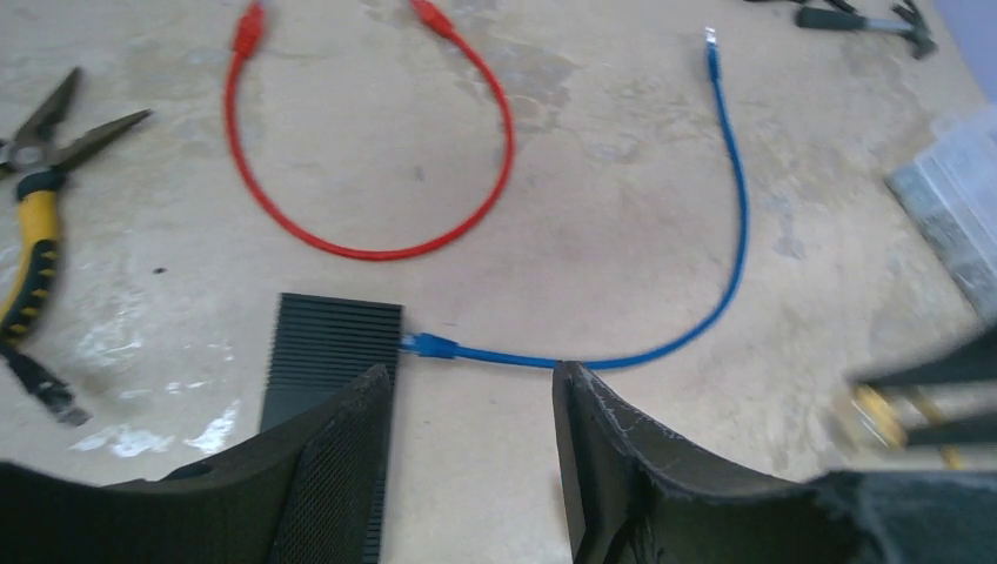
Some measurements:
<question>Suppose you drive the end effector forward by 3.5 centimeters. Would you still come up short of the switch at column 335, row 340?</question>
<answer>yep</answer>
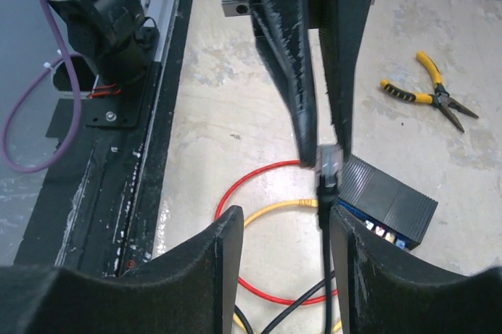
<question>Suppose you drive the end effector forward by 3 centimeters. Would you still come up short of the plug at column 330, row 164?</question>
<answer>nope</answer>
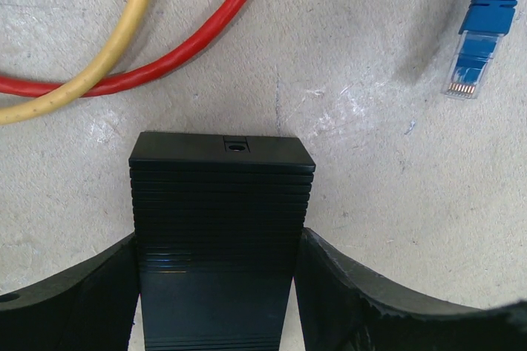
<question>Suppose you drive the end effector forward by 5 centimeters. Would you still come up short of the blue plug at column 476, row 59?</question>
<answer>nope</answer>
